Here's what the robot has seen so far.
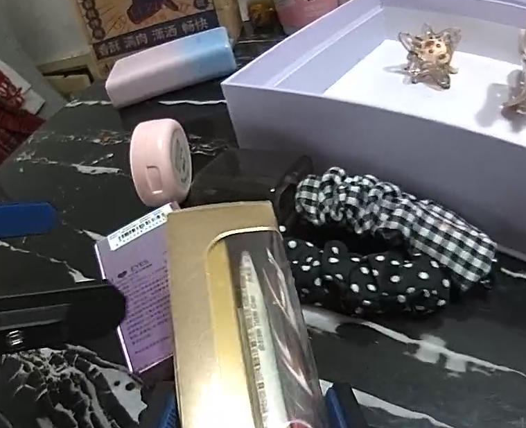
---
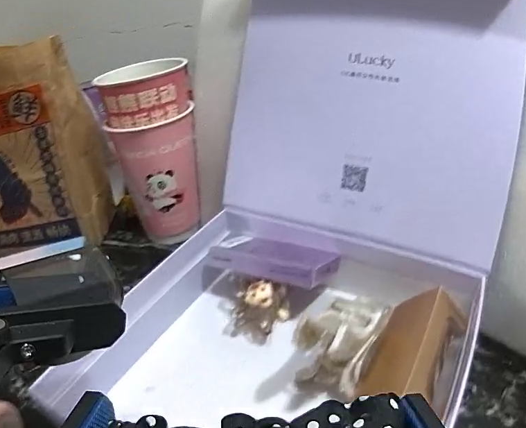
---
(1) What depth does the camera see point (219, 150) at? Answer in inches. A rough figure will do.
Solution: It's 16 inches away.
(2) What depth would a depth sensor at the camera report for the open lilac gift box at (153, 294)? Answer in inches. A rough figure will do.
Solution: Roughly 12 inches.
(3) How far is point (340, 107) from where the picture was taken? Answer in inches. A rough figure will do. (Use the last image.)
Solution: The depth is 12 inches.
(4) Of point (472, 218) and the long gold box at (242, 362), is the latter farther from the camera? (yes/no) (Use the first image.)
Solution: No
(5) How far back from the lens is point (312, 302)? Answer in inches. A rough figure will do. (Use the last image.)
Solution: Looks like 13 inches.
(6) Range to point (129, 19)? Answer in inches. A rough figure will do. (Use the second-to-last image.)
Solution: I'd say 16 inches.
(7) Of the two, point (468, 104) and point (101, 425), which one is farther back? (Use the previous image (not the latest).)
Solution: Point (468, 104), I'd say.
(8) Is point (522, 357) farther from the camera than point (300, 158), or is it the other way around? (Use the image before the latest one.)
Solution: point (300, 158)
